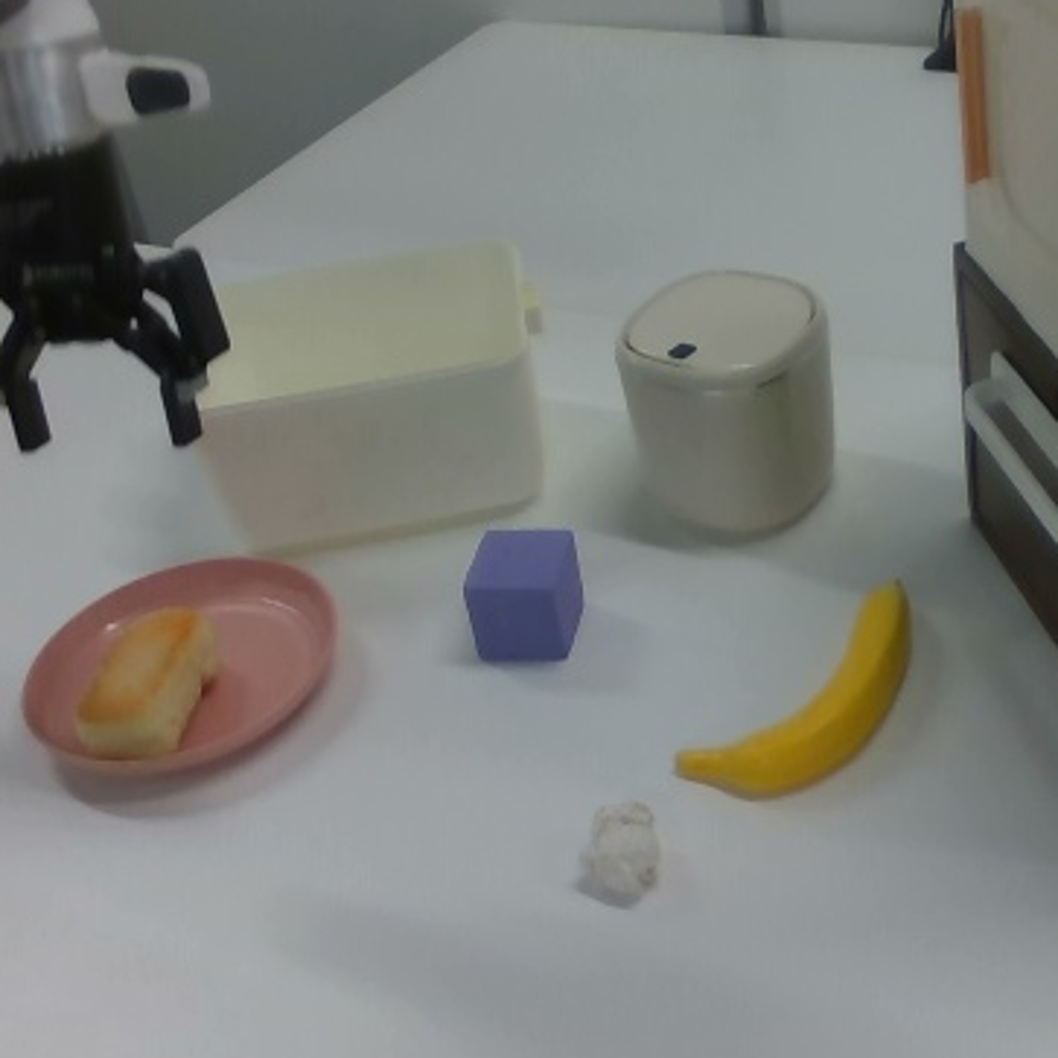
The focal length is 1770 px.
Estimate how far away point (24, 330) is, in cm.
93.4
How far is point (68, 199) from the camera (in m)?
0.891
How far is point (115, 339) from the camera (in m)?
0.925
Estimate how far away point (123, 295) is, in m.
0.922
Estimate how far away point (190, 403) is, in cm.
94.4
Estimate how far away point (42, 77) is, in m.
0.864
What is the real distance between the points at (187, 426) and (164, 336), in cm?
5.0
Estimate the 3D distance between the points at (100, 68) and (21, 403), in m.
0.197
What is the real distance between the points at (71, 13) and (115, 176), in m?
0.086
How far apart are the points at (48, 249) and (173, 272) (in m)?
0.062
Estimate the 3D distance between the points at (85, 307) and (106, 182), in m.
0.066
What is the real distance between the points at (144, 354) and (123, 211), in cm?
7.5
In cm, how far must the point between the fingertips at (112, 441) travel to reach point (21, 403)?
5.2
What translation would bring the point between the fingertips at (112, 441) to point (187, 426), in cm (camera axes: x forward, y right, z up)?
-2.2, 4.8, 0.8
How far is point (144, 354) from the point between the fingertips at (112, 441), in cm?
6.7
